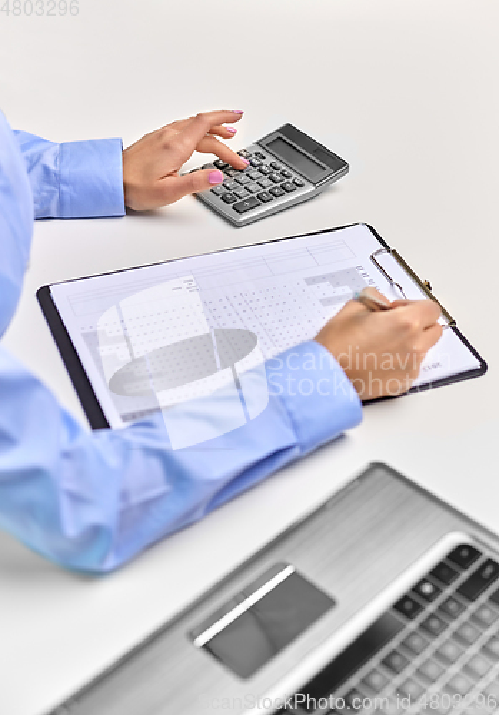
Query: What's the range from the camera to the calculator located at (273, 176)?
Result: About 1139 millimetres
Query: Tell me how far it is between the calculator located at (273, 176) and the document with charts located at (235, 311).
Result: About 210 millimetres
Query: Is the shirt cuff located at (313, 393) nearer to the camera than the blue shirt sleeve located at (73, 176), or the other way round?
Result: The shirt cuff
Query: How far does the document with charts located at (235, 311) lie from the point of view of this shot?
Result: About 982 millimetres
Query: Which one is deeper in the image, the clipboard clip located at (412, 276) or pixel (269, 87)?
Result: Pixel (269, 87)
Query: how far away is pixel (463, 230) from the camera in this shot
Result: About 1098 millimetres
